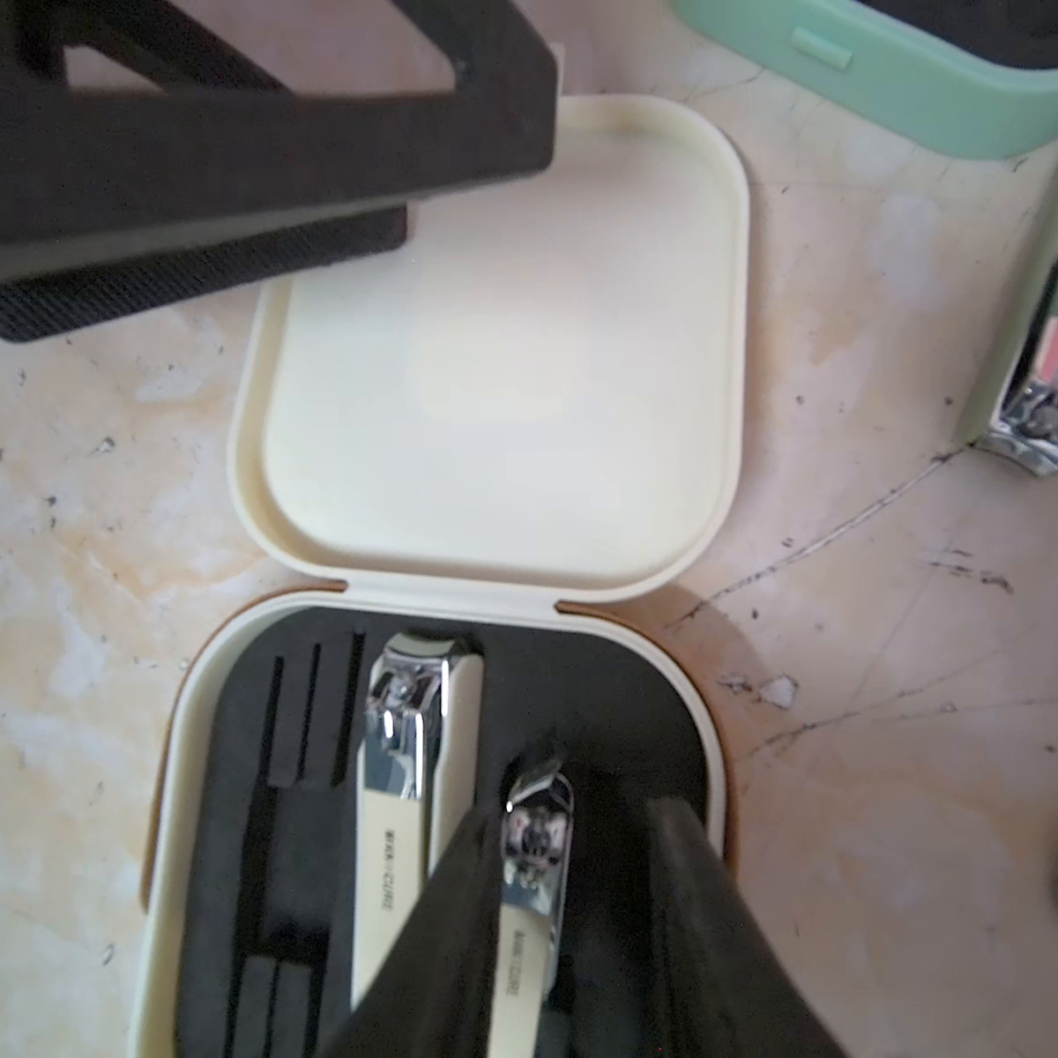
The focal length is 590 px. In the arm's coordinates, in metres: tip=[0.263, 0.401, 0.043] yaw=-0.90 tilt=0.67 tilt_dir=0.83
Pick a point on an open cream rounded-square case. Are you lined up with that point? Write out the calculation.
Open cream rounded-square case: pixel (185, 761)
Spot straight below the gripper: (573, 836)
Error right in the picture ≈ -0.076 m
Error up in the picture ≈ 0.010 m
Picture right, in the arm's axes = (cos(yaw), sin(yaw)) = (cos(-0.90), sin(-0.90)) = (0.622, -0.783)
Picture up, in the arm's axes = (-sin(yaw), cos(yaw)) = (0.783, 0.622)
Move = error right × picture right + error up × picture up = -0.076 × (0.622, -0.783) + 0.010 × (0.783, 0.622) = (-0.039, 0.066) m
Goal = tip + move = (0.263, 0.401) + (-0.039, 0.066) = (0.224, 0.467) m
Length of the move = √((-0.039)² + 0.066²) = 0.077 m
Lined up (within 0.02 m)? 0.077 ≥ 0.02, so no
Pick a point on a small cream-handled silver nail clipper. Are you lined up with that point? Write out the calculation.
Small cream-handled silver nail clipper: pixel (531, 915)
Spot straight below the gripper: (573, 836)
Error right in the picture ≈ -0.007 m
Error up in the picture ≈ -0.012 m
Picture right, in the arm's axes = (cos(yaw), sin(yaw)) = (cos(-0.90), sin(-0.90)) = (0.622, -0.783)
Picture up, in the arm's axes = (-sin(yaw), cos(yaw)) = (0.783, 0.622)
Move = error right × picture right + error up × picture up = -0.007 × (0.622, -0.783) + (-0.012) × (0.783, 0.622) = (-0.014, -0.002) m
Goal = tip + move = (0.263, 0.401) + (-0.014, -0.002) = (0.249, 0.399) m
Length of the move = √((-0.014)² + (-0.002)²) = 0.014 m
Lined up (within 0.02 m)? 0.014 < 0.02, so yes
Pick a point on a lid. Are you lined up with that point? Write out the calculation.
Lid: pixel (496, 368)
Spot straight below the gripper: (573, 836)
Error right in the picture ≈ -0.019 m
Error up in the picture ≈ 0.090 m
Picture right, in the arm's axes = (cos(yaw), sin(yaw)) = (cos(-0.90), sin(-0.90)) = (0.622, -0.783)
Picture up, in the arm's axes = (-sin(yaw), cos(yaw)) = (0.783, 0.622)
Move = error right × picture right + error up × picture up = -0.019 × (0.622, -0.783) + 0.090 × (0.783, 0.622) = (0.059, 0.071) m
Goal = tip + move = (0.263, 0.401) + (0.059, 0.071) = (0.322, 0.472) m
Length of the move = √(0.059² + 0.071²) = 0.092 m
Lined up (within 0.02 m)? 0.092 ≥ 0.02, so no
